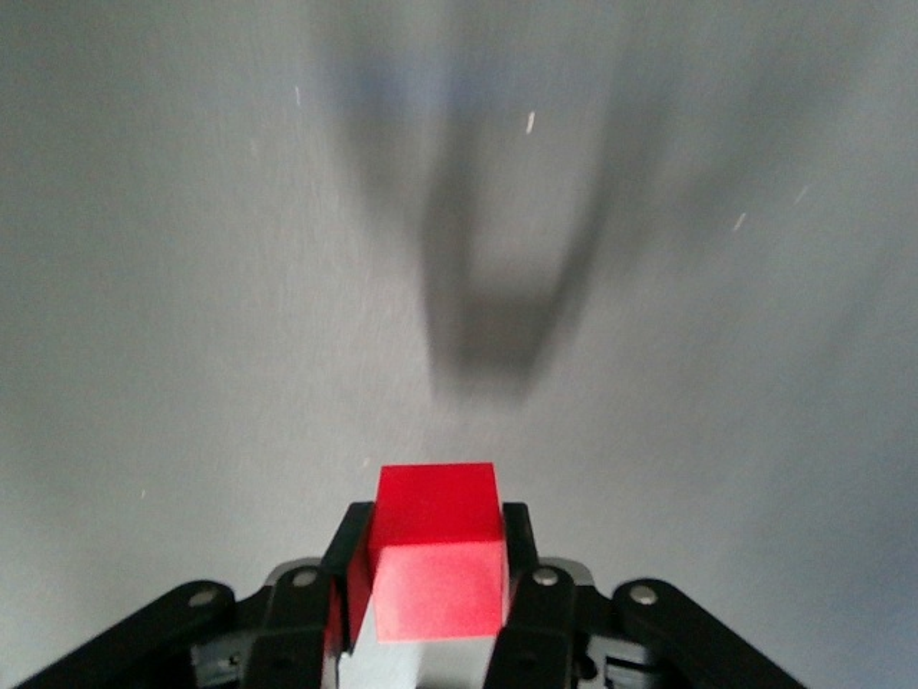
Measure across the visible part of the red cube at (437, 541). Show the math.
Real size ≈ 4.6 cm
Edges: (435, 466), (440, 639)
Size in the image = √((440 − 435)² + (639 − 466)²) = 173 px
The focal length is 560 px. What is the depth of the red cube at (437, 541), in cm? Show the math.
Distance from the camera = focal length × real size ÷ size in the image = 560 × 4.6 ÷ 173 = 14.9 cm
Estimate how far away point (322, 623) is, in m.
0.098
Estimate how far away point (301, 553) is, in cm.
27.1
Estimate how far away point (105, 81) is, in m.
0.151
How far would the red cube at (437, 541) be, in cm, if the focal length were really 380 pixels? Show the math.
Distance from the camera = focal length × real size ÷ size in the image = 380 × 4.6 ÷ 173 = 10.1 cm
